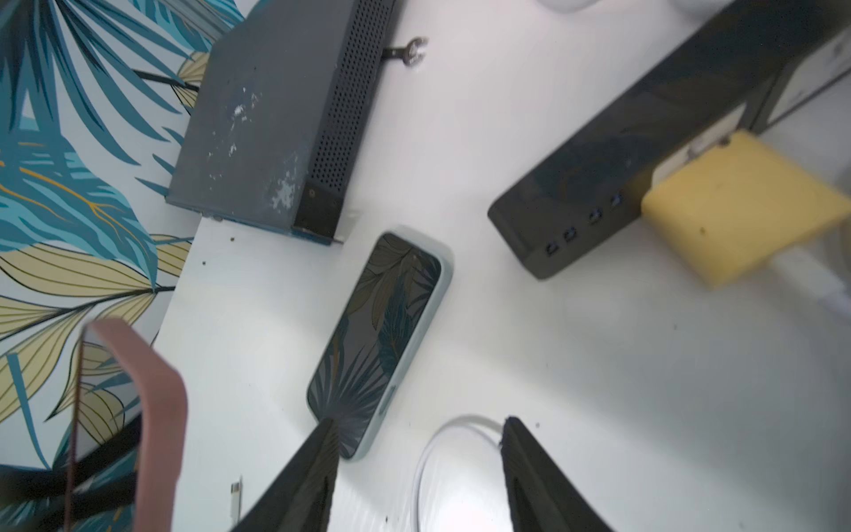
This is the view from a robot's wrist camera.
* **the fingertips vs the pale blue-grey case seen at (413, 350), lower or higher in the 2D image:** lower
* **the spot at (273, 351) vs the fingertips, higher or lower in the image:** higher
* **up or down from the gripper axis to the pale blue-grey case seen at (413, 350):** down
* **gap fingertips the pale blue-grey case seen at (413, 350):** 0.11 metres
